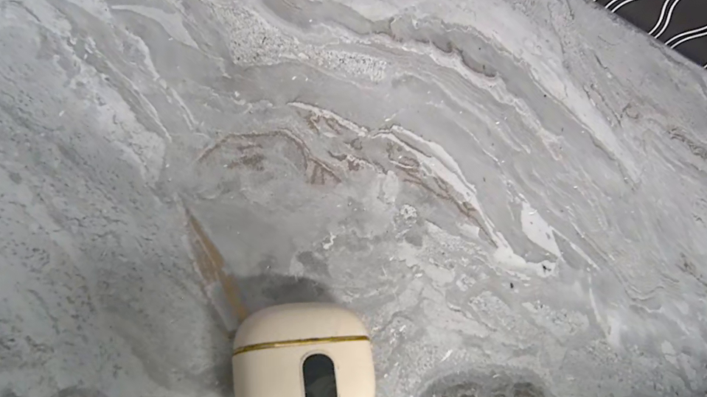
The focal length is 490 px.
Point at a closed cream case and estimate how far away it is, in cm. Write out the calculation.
Position in the image: (303, 371)
Edge pixels: (234, 376), (373, 366)
Size in the image = sqrt((373 - 234)^2 + (376 - 366)^2) = 139 px
Real size: about 5.1 cm
Depth = focal length * real size / size in the image = 490 * 5.1 / 139 = 18.0 cm
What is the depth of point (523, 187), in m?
0.293
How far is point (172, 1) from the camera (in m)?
0.231
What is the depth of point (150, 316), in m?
0.181
